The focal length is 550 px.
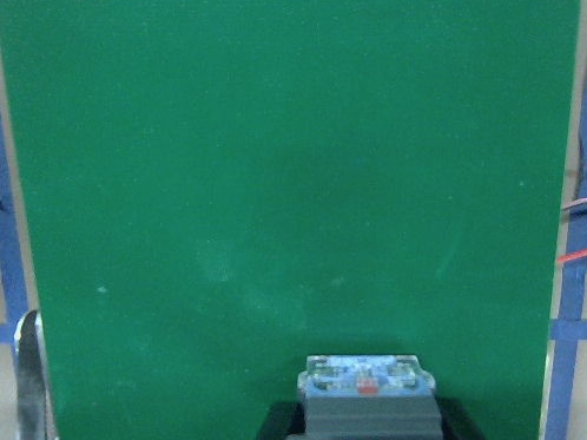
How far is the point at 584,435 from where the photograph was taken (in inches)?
9.46

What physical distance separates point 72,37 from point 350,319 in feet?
0.346

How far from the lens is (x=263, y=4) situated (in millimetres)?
140

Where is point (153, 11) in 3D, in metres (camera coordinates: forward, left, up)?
(0.141, 0.035, 0.053)

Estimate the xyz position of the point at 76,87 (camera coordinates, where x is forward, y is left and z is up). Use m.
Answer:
(0.146, 0.056, 0.034)

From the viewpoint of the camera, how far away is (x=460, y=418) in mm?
129

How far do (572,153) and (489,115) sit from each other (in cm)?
9.3

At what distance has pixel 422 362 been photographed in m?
0.159

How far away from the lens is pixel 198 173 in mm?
150

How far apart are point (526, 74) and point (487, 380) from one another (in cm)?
8.7

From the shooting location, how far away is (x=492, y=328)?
15.5 centimetres

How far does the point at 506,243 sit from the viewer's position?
0.490 feet

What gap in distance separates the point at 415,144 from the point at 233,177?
0.163 feet

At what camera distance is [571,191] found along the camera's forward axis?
217 mm

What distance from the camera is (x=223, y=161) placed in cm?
14.9

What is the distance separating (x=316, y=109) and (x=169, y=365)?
8.6 cm

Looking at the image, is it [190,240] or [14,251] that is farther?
[14,251]

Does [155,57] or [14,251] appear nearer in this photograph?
[155,57]

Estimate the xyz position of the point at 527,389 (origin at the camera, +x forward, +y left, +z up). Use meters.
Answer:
(0.158, -0.069, -0.050)

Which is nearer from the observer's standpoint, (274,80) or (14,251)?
(274,80)
